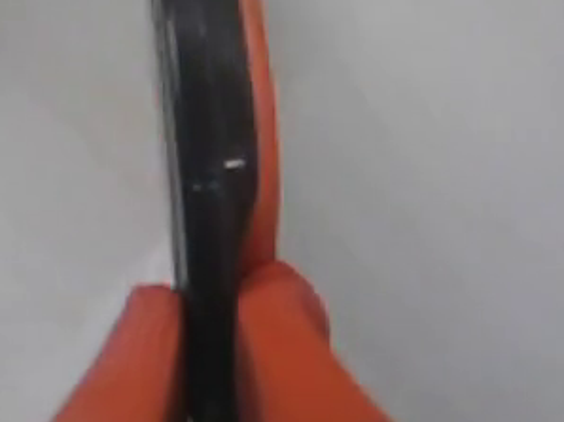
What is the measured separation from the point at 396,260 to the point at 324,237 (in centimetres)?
3.1

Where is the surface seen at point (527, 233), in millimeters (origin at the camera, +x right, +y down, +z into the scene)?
(96, 8, 381)

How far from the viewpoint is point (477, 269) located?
0.38m

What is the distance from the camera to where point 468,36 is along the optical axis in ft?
1.18

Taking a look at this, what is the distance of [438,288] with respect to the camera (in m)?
0.37

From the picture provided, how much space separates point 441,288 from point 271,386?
28.9 centimetres

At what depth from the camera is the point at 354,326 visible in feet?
1.20

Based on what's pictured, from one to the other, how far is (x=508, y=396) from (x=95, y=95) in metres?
0.20

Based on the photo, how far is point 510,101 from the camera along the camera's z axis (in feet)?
1.21

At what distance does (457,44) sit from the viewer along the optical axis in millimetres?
359

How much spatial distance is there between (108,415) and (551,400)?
337mm

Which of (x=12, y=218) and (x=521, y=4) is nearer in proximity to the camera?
(x=12, y=218)

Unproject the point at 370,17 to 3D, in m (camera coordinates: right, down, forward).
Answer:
(0.033, -0.072, 0.346)

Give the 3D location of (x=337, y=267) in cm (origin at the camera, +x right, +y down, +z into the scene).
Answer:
(2.1, 2.1, 35.9)

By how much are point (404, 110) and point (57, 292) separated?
14.5cm

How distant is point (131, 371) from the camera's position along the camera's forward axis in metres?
0.09

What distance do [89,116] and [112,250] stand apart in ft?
0.16

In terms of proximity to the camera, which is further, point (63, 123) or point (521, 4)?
point (521, 4)

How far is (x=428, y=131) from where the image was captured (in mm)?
361

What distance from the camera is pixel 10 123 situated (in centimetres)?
31.2
